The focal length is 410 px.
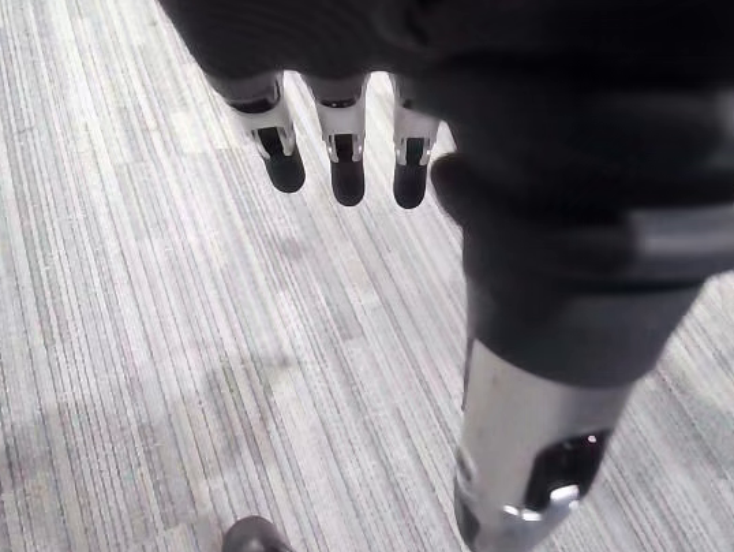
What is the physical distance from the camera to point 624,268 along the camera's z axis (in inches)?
2.49

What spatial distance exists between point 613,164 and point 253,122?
10.8 cm

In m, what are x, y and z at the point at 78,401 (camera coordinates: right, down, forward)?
(-0.311, 0.136, 0.470)

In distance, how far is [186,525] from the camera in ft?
1.415

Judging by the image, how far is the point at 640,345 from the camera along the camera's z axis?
7.3cm

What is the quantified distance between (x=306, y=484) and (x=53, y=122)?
0.601 meters

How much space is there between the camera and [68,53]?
685 millimetres

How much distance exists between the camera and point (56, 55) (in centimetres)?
67.9

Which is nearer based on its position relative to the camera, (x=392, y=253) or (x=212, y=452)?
(x=212, y=452)

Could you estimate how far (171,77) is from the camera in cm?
70.3

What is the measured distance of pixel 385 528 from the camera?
0.455 m

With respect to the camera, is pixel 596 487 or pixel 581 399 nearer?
pixel 581 399

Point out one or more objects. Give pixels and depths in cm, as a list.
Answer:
- floor (111, 365): 49.2 cm

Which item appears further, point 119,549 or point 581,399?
point 119,549

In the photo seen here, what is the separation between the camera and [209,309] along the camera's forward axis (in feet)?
1.774

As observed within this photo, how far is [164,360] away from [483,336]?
0.501 meters

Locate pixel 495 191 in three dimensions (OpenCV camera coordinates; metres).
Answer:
(0.021, -0.014, 0.067)

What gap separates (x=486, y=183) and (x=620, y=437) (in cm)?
63.1
